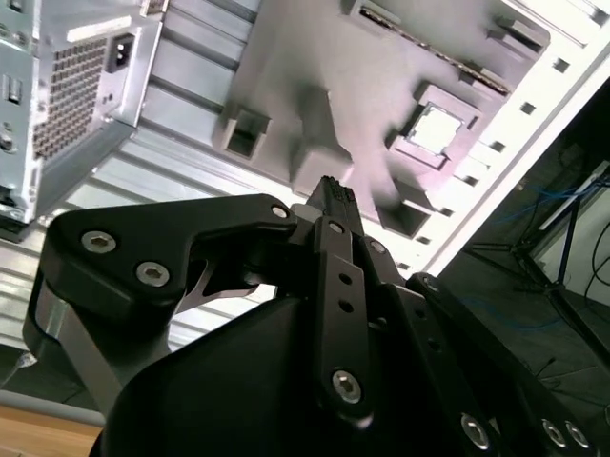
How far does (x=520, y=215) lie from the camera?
1.400m

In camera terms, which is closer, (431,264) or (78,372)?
(78,372)

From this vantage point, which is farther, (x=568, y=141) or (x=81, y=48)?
(x=568, y=141)

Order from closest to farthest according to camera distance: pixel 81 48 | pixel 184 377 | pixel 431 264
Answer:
pixel 184 377
pixel 81 48
pixel 431 264

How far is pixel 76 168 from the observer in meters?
0.249

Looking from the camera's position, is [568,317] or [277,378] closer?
[277,378]

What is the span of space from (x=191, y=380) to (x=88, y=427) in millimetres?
1060

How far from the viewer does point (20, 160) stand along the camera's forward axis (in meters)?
0.172

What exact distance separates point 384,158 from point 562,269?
107.1cm

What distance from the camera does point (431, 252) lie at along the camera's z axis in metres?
0.422

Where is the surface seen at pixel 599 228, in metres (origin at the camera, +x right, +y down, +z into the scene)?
(1.011, 0.006, 1.278)

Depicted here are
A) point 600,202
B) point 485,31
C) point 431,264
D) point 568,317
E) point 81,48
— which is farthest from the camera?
point 600,202

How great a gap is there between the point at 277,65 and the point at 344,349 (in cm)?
28.4

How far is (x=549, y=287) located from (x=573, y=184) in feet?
1.452

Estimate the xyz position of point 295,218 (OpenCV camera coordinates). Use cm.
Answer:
(-0.3, -0.3, 12.4)

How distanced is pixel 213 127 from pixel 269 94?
60 millimetres

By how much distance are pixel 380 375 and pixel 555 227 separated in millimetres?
1492

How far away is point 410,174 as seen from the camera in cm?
36.2

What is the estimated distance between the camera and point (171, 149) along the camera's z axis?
0.351 meters

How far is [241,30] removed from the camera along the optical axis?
0.297m

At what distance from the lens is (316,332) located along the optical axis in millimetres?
74

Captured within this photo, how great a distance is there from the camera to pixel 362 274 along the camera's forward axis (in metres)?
0.101

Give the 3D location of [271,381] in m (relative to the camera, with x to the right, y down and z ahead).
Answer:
(-0.006, 0.027, 0.066)
